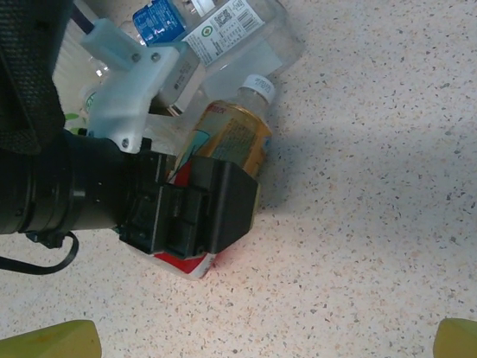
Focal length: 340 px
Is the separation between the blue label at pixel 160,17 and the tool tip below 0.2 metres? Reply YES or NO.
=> NO
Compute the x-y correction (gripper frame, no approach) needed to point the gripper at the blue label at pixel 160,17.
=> left 0.113 metres, then up 0.100 metres
